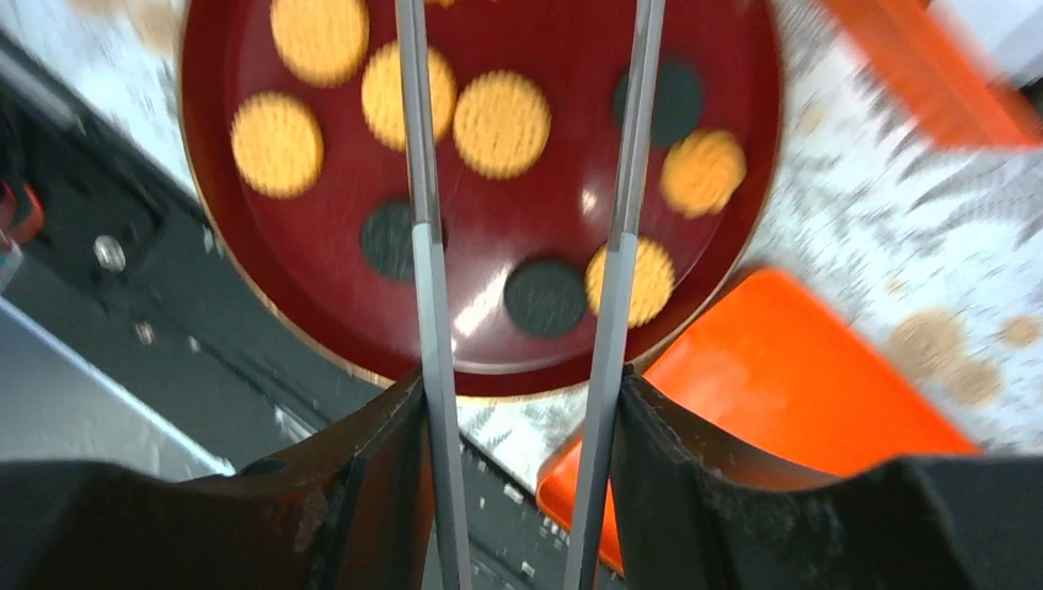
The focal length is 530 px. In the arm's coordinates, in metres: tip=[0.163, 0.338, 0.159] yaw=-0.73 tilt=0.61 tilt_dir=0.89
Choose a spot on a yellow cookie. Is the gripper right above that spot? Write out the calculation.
Yellow cookie: pixel (277, 135)
Where the gripper would land: (536, 262)
Offset right in the image ≈ -0.135 m
Offset up in the image ≈ 0.068 m
Image right, in the arm's axes = (cos(yaw), sin(yaw)) = (cos(-0.73), sin(-0.73)) = (0.745, -0.667)
Image up, in the arm's axes = (-sin(yaw), cos(yaw)) = (0.667, 0.745)
Move = offset right × image right + offset up × image up = -0.135 × (0.745, -0.667) + 0.068 × (0.667, 0.745) = (-0.055, 0.141) m
New position = tip + move = (0.163, 0.338) + (-0.055, 0.141) = (0.108, 0.479) m
Distance to move = √((-0.055)² + 0.141²) = 0.151 m
Lined up (within 0.02 m)? 0.151 ≥ 0.02, so no
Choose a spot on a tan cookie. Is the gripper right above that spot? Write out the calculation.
Tan cookie: pixel (320, 27)
Where the gripper would land: (536, 262)
Offset right in the image ≈ -0.107 m
Offset up in the image ≈ 0.119 m
Image right, in the arm's axes = (cos(yaw), sin(yaw)) = (cos(-0.73), sin(-0.73)) = (0.745, -0.667)
Image up, in the arm's axes = (-sin(yaw), cos(yaw)) = (0.667, 0.745)
Move = offset right × image right + offset up × image up = -0.107 × (0.745, -0.667) + 0.119 × (0.667, 0.745) = (0.000, 0.160) m
New position = tip + move = (0.163, 0.338) + (0.000, 0.160) = (0.163, 0.498) m
Distance to move = √(0.000² + 0.160²) = 0.160 m
Lined up (within 0.02 m)? 0.160 ≥ 0.02, so no
